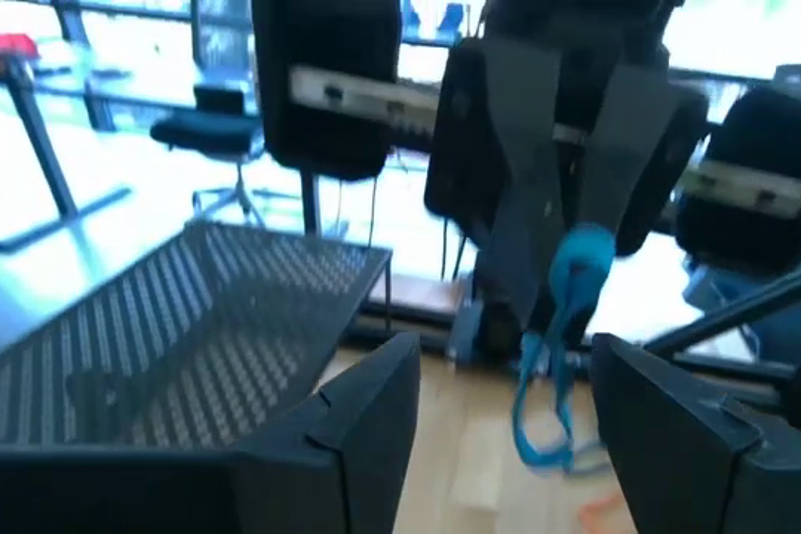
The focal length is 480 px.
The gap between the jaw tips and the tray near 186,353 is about 343 millimetres.
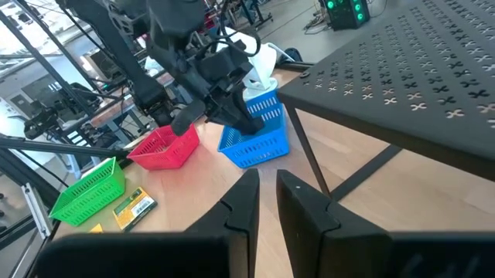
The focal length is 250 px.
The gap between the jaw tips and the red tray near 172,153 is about 443 millimetres.
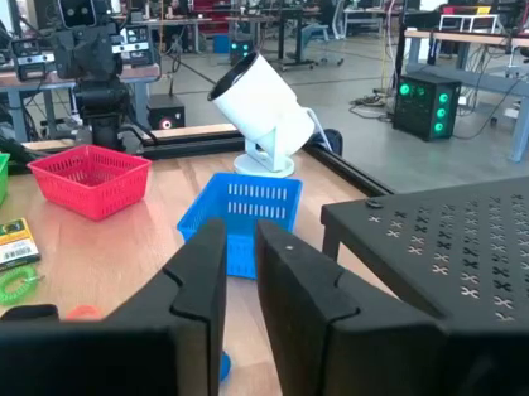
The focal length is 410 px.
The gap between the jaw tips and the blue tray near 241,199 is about 422 millimetres.
